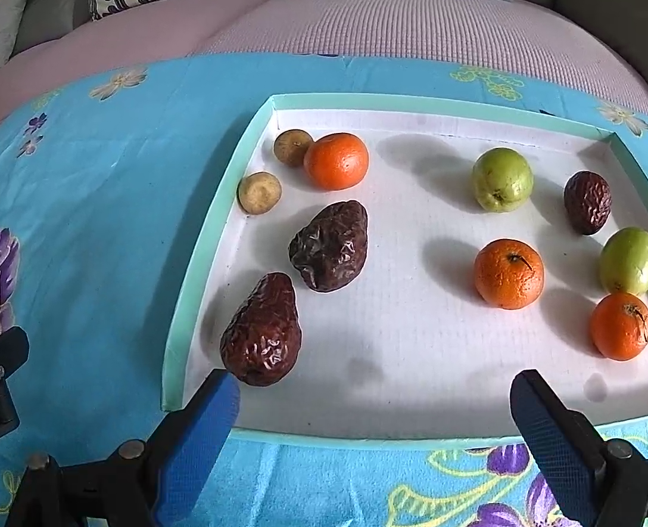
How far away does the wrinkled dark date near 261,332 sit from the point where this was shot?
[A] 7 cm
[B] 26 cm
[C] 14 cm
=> [C] 14 cm
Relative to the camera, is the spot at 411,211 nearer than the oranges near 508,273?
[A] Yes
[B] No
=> [B] No
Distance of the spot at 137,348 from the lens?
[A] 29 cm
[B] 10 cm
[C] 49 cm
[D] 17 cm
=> [D] 17 cm
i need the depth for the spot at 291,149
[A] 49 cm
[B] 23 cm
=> [B] 23 cm
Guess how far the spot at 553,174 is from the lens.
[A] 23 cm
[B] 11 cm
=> [A] 23 cm
